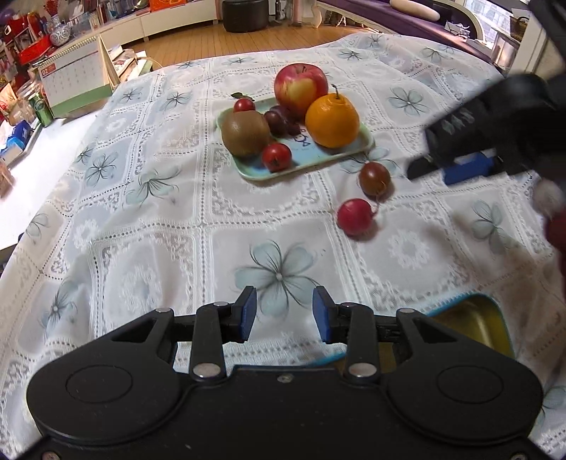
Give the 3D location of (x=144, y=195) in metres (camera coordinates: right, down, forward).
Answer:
(-0.152, -0.039, 0.252)

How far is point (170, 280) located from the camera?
21.7cm

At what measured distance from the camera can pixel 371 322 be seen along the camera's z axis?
8.6cm

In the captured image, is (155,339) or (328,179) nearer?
(155,339)

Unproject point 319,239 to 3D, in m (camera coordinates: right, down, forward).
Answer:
(0.033, 0.008, 0.255)

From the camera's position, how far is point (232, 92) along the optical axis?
40.5 centimetres

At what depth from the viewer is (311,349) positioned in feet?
0.650

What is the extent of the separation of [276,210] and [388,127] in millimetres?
215

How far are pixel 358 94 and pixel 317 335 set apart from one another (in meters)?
0.366

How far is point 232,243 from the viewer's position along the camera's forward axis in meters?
0.244

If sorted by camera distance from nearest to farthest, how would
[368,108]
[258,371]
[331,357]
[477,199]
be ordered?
[258,371]
[331,357]
[477,199]
[368,108]

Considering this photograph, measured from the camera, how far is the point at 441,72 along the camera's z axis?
18.45 inches

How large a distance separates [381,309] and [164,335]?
0.611 feet

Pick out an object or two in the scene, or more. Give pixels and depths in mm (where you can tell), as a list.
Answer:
- kiwi (244, 136): 283 mm
- green tray (361, 142): 328 mm
- brownish plum (374, 178): 270 mm
- lace tablecloth (142, 248)
- gold tin (478, 329): 197 mm
- apple (301, 88): 300 mm

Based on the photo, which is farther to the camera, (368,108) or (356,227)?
(368,108)

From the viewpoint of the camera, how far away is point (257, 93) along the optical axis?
1.305ft

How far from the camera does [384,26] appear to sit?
1.134 metres

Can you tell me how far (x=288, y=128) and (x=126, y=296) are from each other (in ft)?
0.907
